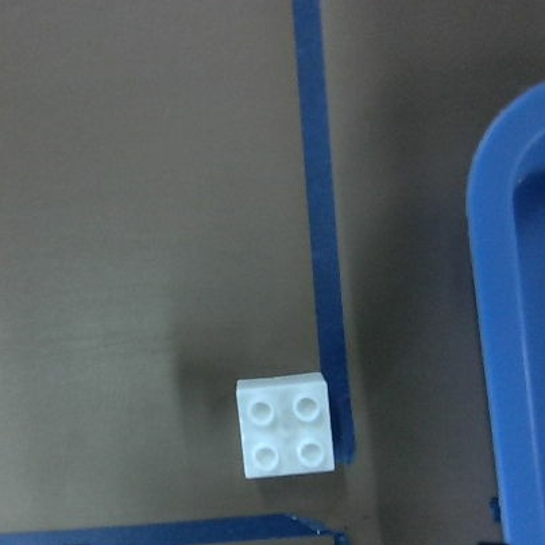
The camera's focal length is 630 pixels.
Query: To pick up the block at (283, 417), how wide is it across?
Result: About 3.1 centimeters across.
